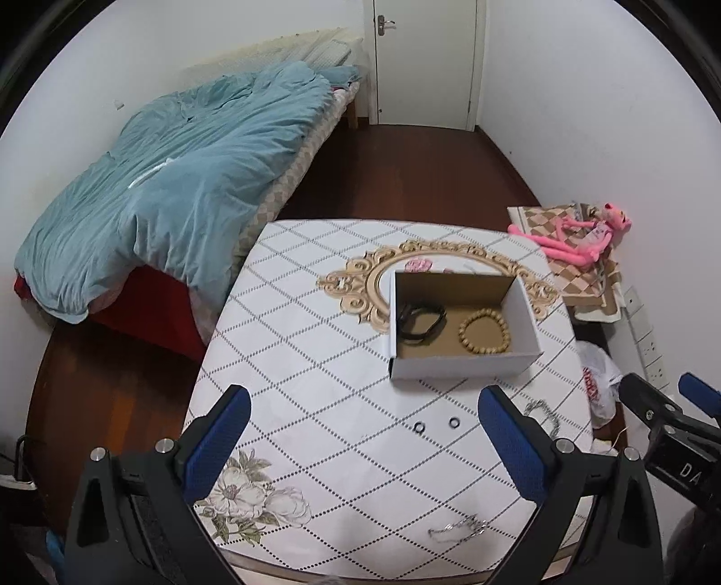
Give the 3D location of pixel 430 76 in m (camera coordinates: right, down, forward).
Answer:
(0.555, -1.747, 1.670)

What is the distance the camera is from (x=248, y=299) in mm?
413

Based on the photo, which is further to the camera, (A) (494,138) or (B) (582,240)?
(A) (494,138)

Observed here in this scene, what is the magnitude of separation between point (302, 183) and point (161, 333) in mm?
1190

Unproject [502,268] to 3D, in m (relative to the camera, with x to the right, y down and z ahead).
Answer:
(0.243, -0.044, 0.432)

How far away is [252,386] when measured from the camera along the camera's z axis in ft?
1.069

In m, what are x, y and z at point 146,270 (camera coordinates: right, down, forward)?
(-0.410, -0.047, 0.412)

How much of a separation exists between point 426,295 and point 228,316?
0.978 ft

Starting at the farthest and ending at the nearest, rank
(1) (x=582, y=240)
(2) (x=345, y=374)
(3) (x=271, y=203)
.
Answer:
(1) (x=582, y=240), (3) (x=271, y=203), (2) (x=345, y=374)

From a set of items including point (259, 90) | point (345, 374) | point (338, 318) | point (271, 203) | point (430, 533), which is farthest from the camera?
point (259, 90)

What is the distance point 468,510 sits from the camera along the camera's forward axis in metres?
0.218

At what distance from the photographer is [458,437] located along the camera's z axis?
0.275 metres

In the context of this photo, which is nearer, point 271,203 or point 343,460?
point 343,460

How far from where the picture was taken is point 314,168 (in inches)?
62.70

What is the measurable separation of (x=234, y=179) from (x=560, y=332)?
62.2 centimetres

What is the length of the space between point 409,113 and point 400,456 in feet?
8.059

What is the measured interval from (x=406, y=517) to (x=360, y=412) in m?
0.138

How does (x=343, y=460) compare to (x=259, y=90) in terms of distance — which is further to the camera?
(x=259, y=90)

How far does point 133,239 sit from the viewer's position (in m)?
0.345

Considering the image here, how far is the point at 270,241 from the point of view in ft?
1.632

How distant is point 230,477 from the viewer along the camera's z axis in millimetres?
250

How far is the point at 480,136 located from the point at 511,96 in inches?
26.60

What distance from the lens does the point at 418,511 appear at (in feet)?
0.738
